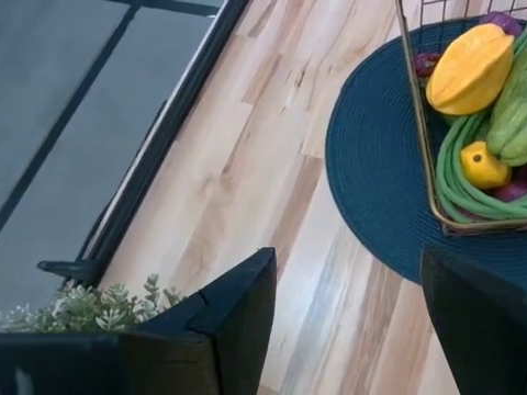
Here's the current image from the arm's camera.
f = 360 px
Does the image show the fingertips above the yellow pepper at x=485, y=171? no
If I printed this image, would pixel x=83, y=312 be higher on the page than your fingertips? no
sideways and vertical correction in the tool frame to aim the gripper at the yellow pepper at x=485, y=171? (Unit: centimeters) 14.8 cm to the right and 3.2 cm down
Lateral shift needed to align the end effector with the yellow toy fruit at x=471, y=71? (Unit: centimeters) 14.1 cm to the right
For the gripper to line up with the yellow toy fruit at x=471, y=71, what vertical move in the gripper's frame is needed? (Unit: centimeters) 5.6 cm up
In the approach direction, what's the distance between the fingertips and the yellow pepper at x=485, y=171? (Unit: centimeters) 22.5 cm
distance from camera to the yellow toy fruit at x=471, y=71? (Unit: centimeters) 34.4 cm
